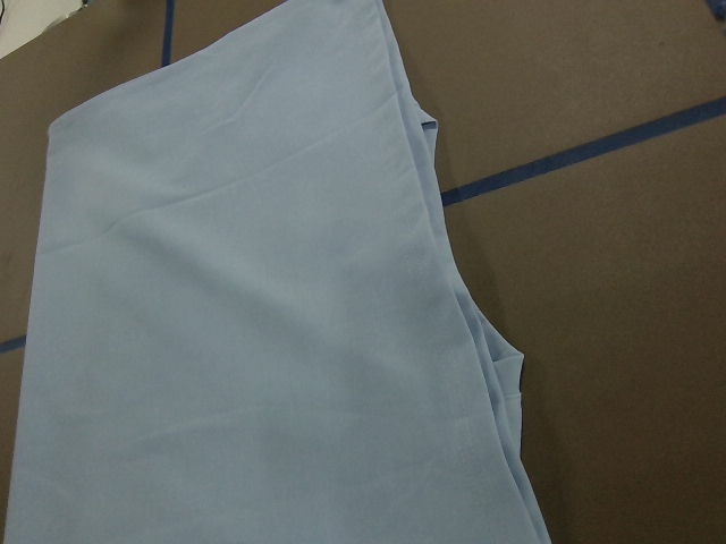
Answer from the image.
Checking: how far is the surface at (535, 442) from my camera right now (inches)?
Approximately 10 inches

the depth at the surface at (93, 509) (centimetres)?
Approximately 33 centimetres

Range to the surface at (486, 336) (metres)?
Approximately 0.27 metres

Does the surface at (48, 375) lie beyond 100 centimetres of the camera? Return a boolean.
False

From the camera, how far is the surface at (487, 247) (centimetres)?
Approximately 29 centimetres

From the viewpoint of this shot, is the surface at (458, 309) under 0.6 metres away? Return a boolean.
True

